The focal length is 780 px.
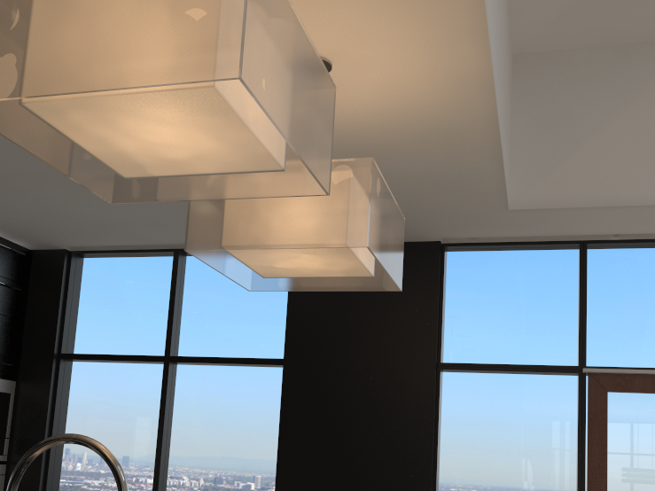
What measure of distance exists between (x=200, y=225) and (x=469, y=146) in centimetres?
136

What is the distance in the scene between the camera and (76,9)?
1362mm

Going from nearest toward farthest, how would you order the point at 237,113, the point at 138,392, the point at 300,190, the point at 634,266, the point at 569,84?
1. the point at 237,113
2. the point at 300,190
3. the point at 569,84
4. the point at 634,266
5. the point at 138,392

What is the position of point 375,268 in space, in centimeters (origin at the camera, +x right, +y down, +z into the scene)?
(16, 8, 267)

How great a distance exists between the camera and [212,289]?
4892mm

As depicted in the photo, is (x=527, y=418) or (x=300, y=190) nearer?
(x=300, y=190)

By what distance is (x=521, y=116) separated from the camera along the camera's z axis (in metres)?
4.03

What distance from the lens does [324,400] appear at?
4409 mm

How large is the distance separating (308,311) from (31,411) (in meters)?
1.93

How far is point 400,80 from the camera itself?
2.71 metres

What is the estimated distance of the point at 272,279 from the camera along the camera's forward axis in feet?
9.04

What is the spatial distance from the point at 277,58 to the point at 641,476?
3.35 m

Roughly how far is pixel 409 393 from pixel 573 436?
89 centimetres

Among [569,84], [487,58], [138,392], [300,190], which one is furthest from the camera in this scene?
[138,392]

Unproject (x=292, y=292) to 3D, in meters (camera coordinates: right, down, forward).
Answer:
(-0.21, 0.28, 4.64)

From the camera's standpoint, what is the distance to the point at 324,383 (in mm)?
4434

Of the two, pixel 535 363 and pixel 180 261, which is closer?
pixel 535 363

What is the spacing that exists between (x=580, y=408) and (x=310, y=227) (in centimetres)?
252

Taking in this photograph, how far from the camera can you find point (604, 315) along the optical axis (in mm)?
4252

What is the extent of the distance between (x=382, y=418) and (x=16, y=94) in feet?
10.8

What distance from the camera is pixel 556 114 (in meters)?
3.99

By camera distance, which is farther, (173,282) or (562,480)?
(173,282)

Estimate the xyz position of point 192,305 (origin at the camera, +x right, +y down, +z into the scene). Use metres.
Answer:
(-0.85, 0.38, 4.90)
